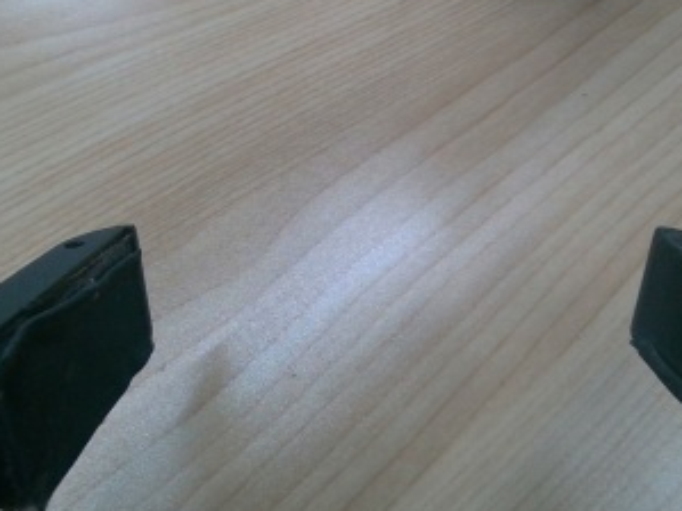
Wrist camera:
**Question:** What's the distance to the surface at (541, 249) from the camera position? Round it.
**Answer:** approximately 0.14m

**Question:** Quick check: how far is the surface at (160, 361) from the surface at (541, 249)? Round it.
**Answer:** approximately 0.10m

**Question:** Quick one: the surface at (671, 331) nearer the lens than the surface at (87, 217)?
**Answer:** yes

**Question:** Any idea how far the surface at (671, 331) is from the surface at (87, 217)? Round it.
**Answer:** approximately 0.14m

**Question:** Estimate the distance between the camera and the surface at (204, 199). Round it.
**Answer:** approximately 0.14m

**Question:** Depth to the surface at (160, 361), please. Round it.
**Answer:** approximately 0.12m

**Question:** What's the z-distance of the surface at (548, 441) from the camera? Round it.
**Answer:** approximately 0.12m

